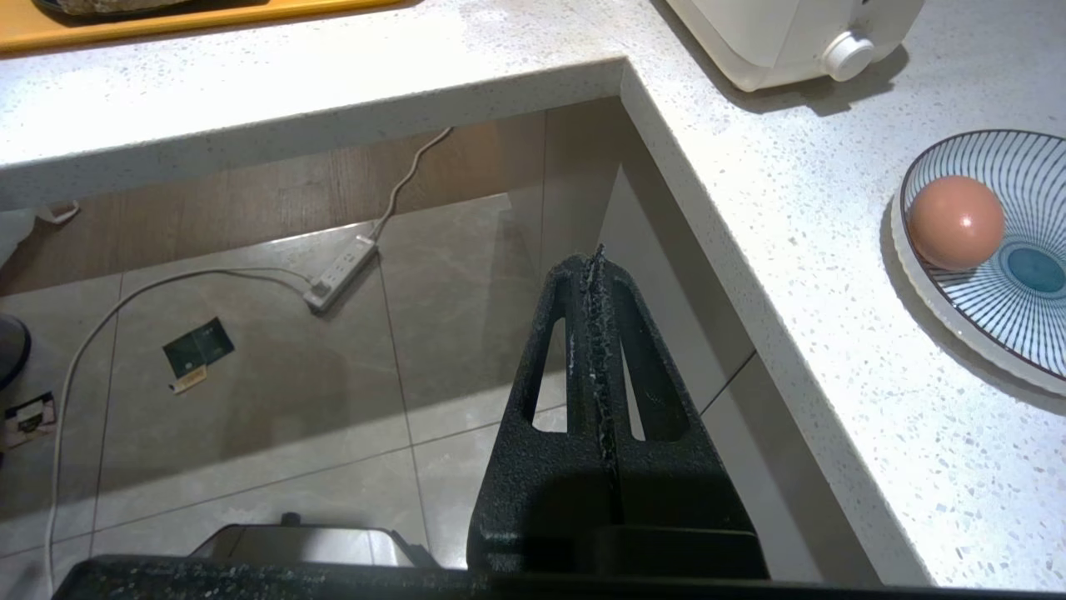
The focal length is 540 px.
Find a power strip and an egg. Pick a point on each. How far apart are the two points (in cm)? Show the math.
Power strip: at (331, 282), depth ~ 123.1 cm
Egg: at (956, 222), depth ~ 28.6 cm
Difference across the image ~ 69.9 cm
Depth difference = 123.1 - 28.6 = 94.5 cm
Straight-line distance = sqrt(difference across the image**2 + depth difference**2) = sqrt(69.9**2 + 94.5**2) = 117.5 cm
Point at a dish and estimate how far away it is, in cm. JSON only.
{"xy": [997, 302], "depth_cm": 30.1}
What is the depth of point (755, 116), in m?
0.383
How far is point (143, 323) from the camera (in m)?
1.204
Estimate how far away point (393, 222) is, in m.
1.363
